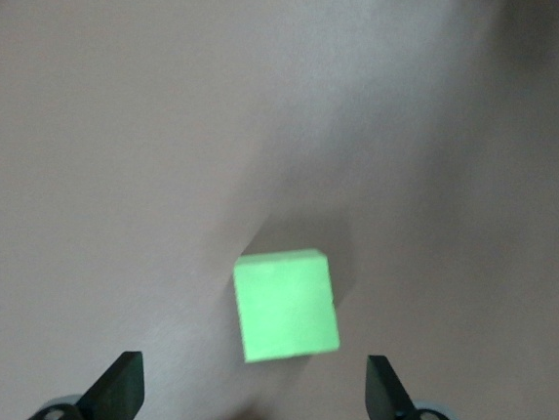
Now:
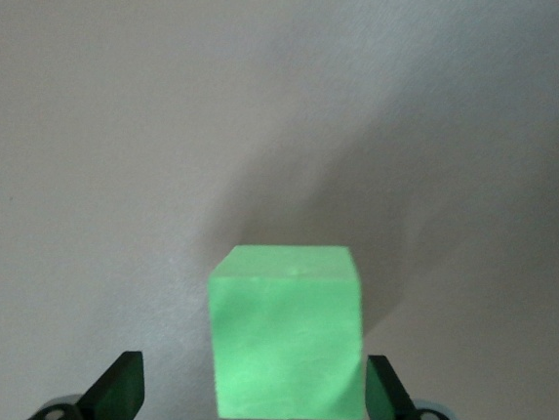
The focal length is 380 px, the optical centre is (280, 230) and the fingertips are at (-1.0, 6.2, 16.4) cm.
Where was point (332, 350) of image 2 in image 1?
[315, 304]
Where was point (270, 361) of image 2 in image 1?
[278, 316]
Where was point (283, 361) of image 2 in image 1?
[286, 315]
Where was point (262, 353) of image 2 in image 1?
[272, 311]
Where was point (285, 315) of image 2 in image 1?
[284, 284]
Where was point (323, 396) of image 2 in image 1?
[313, 335]
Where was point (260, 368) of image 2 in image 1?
[271, 321]
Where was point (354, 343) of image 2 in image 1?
[328, 298]
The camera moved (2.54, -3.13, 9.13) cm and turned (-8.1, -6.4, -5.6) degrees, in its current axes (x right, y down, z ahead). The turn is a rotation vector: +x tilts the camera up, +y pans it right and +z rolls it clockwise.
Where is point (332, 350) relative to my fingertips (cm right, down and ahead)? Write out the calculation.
Match in image 1: (315, 304)
Lens distortion: small
Corrected for the turn = (315, 304) rotated by (8.1, 6.4, 5.6) degrees = (353, 255)
Shift in y = 255 - 350 = -95 px
Pixels from centre = 255 - 230 = 25 px
Depth = (focal length * move down - pixels from centre * move ahead) / shift = (380 * (-3.13) - 25 * 9.13) / (-95) = (-1189.4 - 228.25) / (-95) = -1417.65 / (-95) = 14.9 cm
Right of the camera = (x - centre x) * depth / focal length = (332 - 280) * 14.9 / 380 = 2.0 cm
Down from the camera = (y - centre y) * depth / focal length = (350 - 230) * 14.9 / 380 = 4.7 cm
Offset = (right, down, depth) - fingertips = (2.0, 4.7, 14.9) - (-1.0, 6.2, 16.4) = (3.0, -1.5, -1.5) cm
Between the fingers? maybe
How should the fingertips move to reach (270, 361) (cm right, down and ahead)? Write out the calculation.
Match in image 1: (278, 316)
Lens distortion: small
Corrected for the turn = (278, 316) rotated by (8.1, 6.4, 5.6) degrees = (315, 263)
Shift in y = 263 - 361 = -98 px
Pixels from centre = 263 - 230 = 33 px
Depth = (focal length * move down - pixels from centre * move ahead) / shift = (380 * (-3.13) - 33 * 9.13) / (-98) = (-1189.4 - 301.29) / (-98) = -1490.69 / (-98) = 15.2 cm
Right of the camera = (x - centre x) * depth / focal length = (270 - 280) * 15.2 / 380 = -0.4 cm
Down from the camera = (y - centre y) * depth / focal length = (361 - 230) * 15.2 / 380 = 5.2 cm
Offset = (right, down, depth) - fingertips = (-0.4, 5.2, 15.2) - (-1.0, 6.2, 16.4) = (0.6, -1.0, -1.2) cm
Between the fingers? maybe
